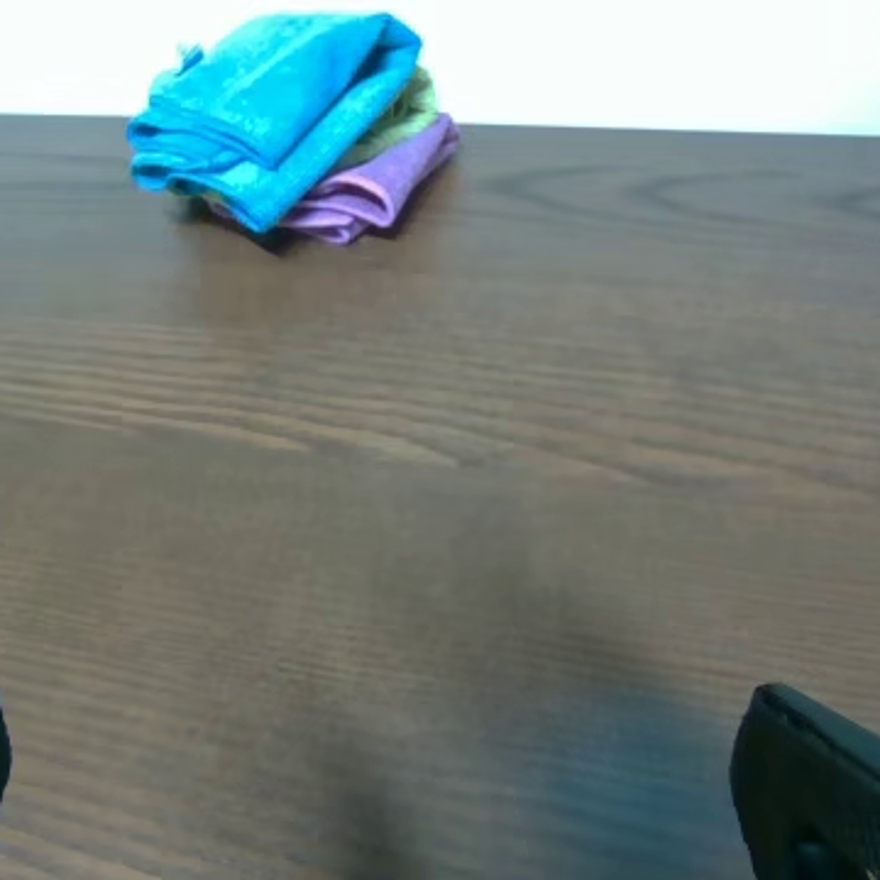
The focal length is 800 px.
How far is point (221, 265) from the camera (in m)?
0.452
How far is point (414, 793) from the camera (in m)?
0.229
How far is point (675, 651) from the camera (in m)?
0.258
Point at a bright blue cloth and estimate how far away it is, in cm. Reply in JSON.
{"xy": [245, 130], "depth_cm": 39.1}
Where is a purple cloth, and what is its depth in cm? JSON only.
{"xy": [360, 196], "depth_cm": 44.2}
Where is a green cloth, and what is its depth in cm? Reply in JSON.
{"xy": [409, 118], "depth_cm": 47.8}
